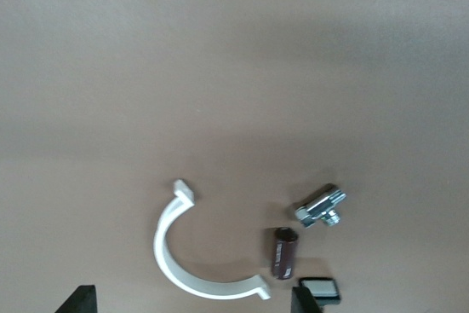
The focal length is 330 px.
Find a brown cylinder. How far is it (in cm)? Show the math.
Location: (283, 252)
Edges: (282, 279), (286, 227)
Apparent span = √((286 - 282)² + (279 - 227)²) = 52 px
Actual span ≈ 6.7 cm
Distance = focal length × actual span / apparent span = 330 × 6.7 / 52 = 42.5 cm
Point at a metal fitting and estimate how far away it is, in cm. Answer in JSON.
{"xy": [320, 207], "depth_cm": 38.0}
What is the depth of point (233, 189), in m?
0.389
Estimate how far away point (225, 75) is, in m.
0.331
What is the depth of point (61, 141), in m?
0.363
